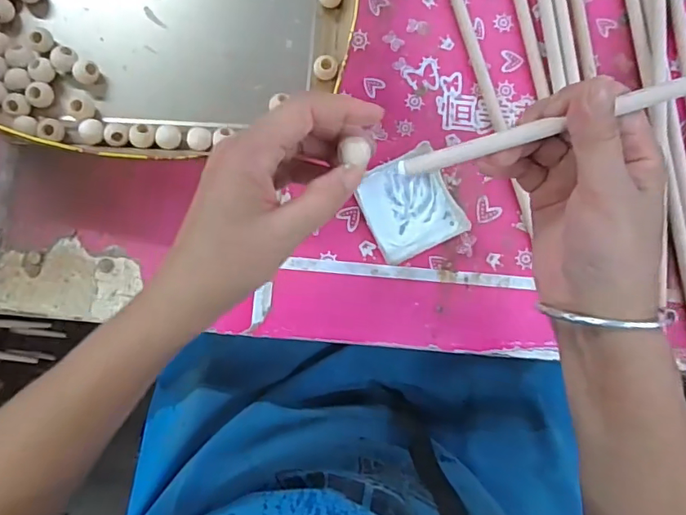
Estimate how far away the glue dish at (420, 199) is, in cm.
40.9
